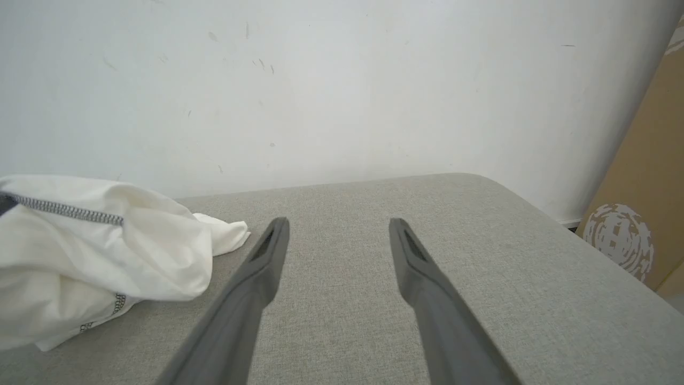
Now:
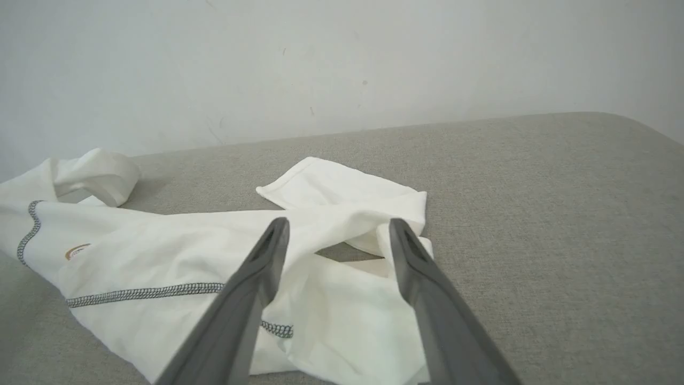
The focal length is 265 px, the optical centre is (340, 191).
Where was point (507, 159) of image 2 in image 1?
[384, 218]
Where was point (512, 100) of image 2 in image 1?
[401, 162]
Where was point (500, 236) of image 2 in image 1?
[367, 293]
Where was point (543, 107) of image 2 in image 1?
[426, 168]
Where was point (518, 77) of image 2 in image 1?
[403, 144]
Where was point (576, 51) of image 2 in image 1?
[445, 125]
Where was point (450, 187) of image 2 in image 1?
[332, 248]
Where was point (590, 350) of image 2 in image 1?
out of view
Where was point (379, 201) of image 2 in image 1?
hidden
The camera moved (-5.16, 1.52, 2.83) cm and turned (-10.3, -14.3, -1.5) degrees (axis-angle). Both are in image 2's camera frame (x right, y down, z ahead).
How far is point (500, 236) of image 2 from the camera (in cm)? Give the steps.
Same point in image 1: (367, 293)
Lens distortion: small
Corrected for the turn = (367, 293) rotated by (10.3, 14.3, 1.5) degrees = (432, 247)
Shift in x = 432 - 500 = -68 px
Pixels from centre = 432 - 340 = 92 px
Depth = (focal length × move right - pixels from centre × move ahead) / shift = (265 × (-5.16) - 92 × 2.83) / (-68) = (-1367.4 - 260.36) / (-68) = -1627.76 / (-68) = 23.9 cm
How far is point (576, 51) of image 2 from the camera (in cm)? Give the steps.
Same point in image 1: (445, 125)
Lens distortion: too large to triangulate
Depth by eye ≈ 47.2 cm
